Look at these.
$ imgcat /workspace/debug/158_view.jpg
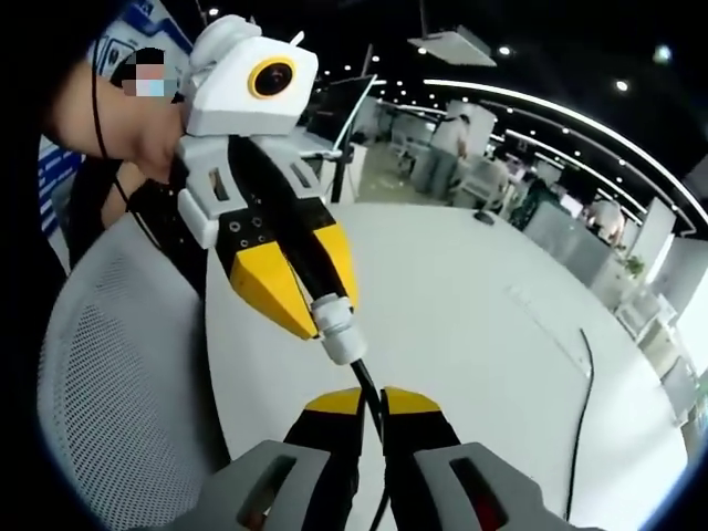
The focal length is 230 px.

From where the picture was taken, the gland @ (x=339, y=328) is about 10.0 cm away.
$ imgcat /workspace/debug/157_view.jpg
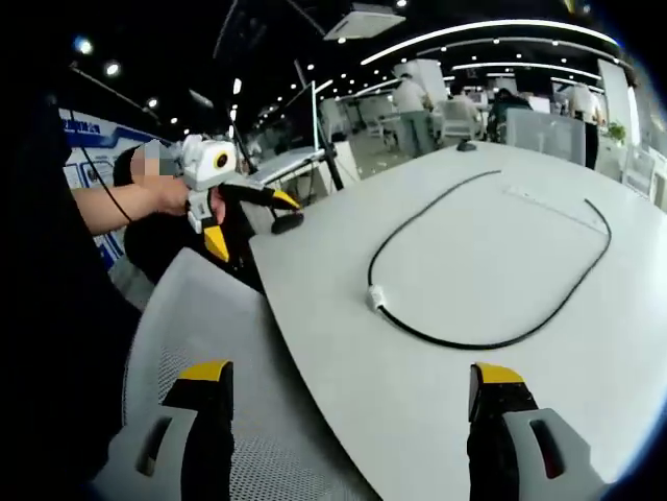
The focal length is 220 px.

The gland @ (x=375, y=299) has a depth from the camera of 27.9 cm.
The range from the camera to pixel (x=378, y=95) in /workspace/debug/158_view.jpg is 427.3 cm.
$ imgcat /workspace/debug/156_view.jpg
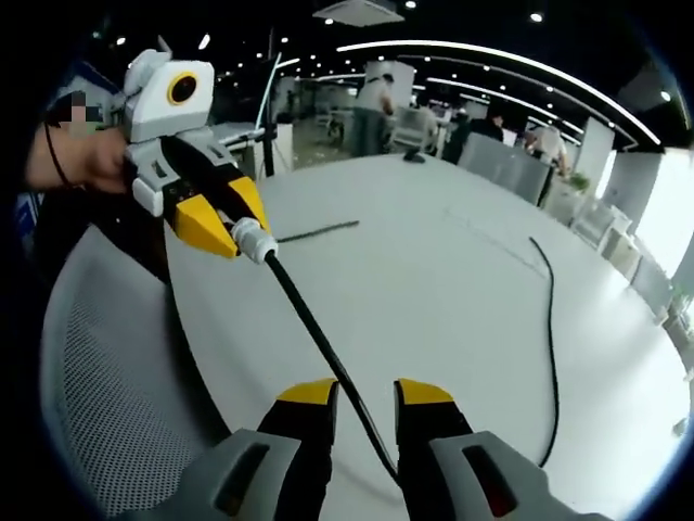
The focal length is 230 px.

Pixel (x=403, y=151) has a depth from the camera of 271.6 cm.
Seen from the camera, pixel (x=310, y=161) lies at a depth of 299.8 cm.
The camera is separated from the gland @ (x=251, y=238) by 12.3 cm.
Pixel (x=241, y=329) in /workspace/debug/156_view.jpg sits 24.4 cm from the camera.
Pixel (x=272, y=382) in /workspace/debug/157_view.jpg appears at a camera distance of 23.9 cm.
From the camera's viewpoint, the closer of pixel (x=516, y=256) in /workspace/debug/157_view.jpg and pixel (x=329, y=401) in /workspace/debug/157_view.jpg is pixel (x=329, y=401) in /workspace/debug/157_view.jpg.
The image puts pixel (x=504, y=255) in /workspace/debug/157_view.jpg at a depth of 27.5 cm.
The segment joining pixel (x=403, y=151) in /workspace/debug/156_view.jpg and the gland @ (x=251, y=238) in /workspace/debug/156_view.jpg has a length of 309.6 cm.
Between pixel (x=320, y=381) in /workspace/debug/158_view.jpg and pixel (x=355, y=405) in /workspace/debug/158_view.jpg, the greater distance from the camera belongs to pixel (x=320, y=381) in /workspace/debug/158_view.jpg.
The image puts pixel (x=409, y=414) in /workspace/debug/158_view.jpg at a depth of 7.5 cm.
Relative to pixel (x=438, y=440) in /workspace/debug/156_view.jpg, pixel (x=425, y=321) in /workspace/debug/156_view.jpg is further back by 23.2 cm.
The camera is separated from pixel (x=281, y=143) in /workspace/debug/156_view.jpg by 163.7 cm.
